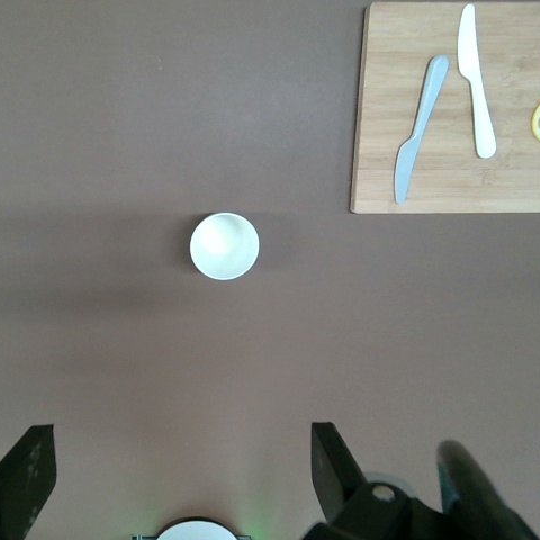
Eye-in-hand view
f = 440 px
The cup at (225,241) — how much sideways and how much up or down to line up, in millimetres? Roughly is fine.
right: 32 millimetres / up: 53 millimetres

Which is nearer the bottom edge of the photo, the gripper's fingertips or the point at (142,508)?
the point at (142,508)

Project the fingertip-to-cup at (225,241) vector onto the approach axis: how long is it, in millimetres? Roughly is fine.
398 millimetres

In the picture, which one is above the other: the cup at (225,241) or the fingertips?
the cup at (225,241)

